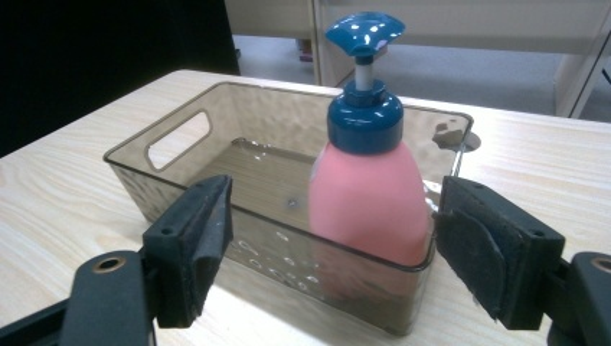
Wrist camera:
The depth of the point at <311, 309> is 0.219 meters.
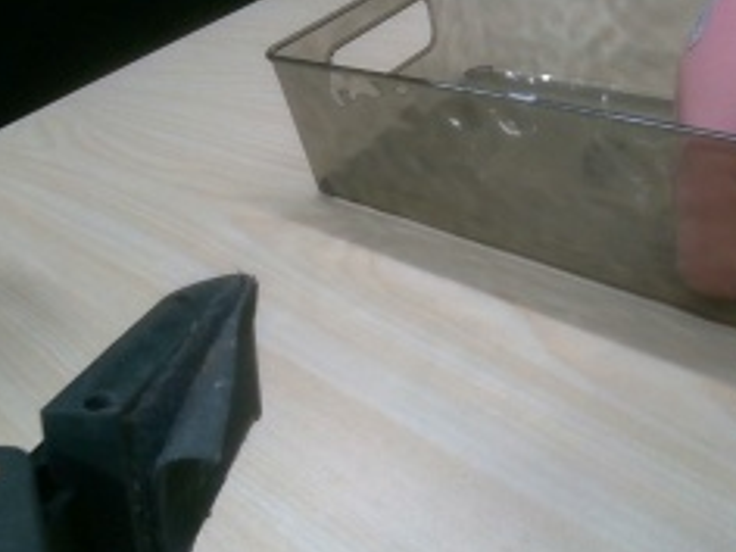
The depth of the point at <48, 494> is 0.068 meters.
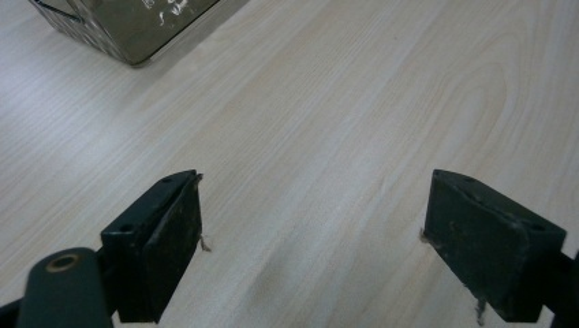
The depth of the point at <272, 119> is 0.179 meters.
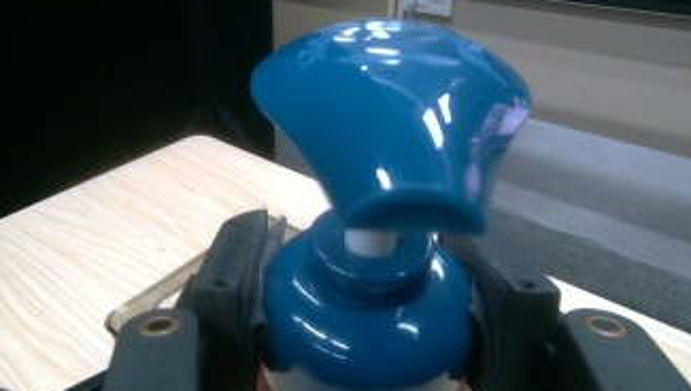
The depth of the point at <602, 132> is 1.439 meters.
